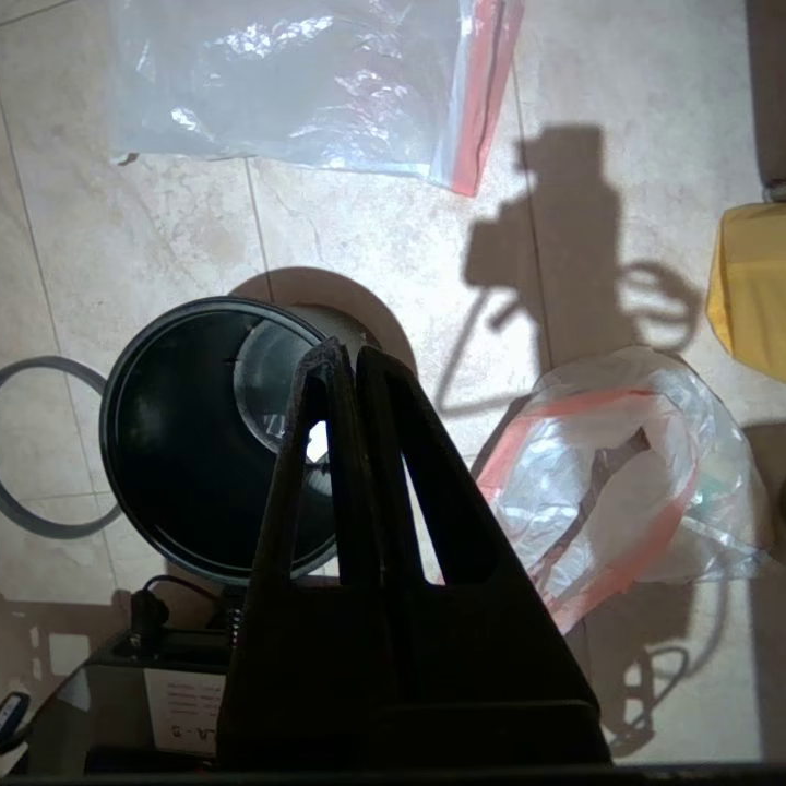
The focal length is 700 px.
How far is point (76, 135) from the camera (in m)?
0.880
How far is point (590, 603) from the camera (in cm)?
64.5
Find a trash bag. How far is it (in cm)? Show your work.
Pixel: (316, 83)
Edges: (114, 97), (500, 97)
Apparent span = 500 - 114 = 386 px
Physical span ≈ 43.8 cm
Depth = focal length * physical span / apparent span = 700 * 43.8 / 386 = 79.4 cm
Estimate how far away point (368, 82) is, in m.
0.721
